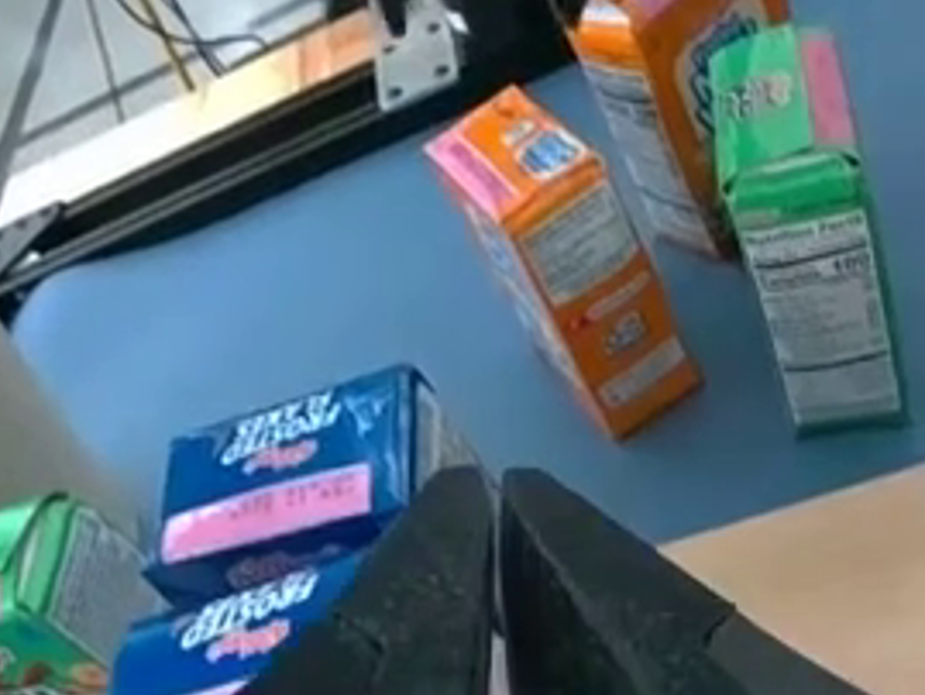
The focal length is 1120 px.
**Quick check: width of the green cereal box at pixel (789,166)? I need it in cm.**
Something like 3.7 cm.

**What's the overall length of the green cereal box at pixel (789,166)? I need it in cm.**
13.5 cm.

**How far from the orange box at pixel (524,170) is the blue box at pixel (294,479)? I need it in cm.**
It's about 15.7 cm.

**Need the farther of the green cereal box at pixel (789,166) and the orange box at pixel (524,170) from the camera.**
The orange box sits farther back.

